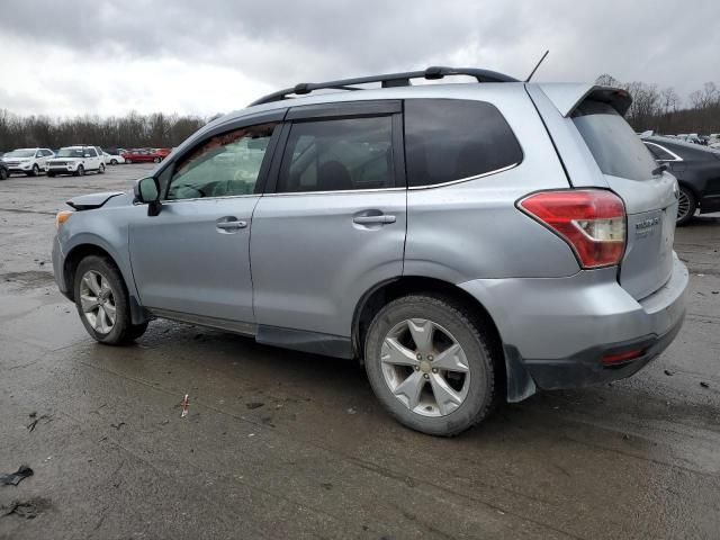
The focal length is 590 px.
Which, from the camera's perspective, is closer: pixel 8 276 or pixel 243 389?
pixel 243 389

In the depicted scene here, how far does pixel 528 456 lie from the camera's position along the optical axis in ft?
10.1

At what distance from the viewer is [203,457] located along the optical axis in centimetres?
313

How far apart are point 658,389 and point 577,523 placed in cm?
168

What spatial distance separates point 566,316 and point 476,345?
47 centimetres

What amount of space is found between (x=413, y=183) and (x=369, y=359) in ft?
3.38

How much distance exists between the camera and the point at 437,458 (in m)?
3.07

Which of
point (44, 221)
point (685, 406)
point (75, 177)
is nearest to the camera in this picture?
point (685, 406)

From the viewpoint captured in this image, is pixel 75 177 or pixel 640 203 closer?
pixel 640 203

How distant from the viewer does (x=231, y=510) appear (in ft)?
8.77

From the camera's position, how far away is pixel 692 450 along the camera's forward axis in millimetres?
3059

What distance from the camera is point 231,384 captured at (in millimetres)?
4105

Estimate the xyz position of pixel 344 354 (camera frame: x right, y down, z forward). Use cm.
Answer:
(-9, 51, 355)

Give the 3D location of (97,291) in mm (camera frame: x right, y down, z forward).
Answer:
(-2174, 182, 4887)

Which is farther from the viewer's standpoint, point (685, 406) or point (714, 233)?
point (714, 233)

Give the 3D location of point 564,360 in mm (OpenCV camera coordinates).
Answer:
(983, 436, 2844)

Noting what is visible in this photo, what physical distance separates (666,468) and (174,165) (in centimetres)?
366

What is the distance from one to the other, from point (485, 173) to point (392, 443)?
1.53m

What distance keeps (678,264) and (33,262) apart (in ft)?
28.7

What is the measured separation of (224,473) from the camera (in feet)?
9.76

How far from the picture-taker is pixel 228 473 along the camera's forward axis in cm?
297

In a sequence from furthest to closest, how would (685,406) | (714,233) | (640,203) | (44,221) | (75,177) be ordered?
(75,177) > (44,221) > (714,233) > (685,406) > (640,203)

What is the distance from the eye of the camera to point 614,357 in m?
2.79
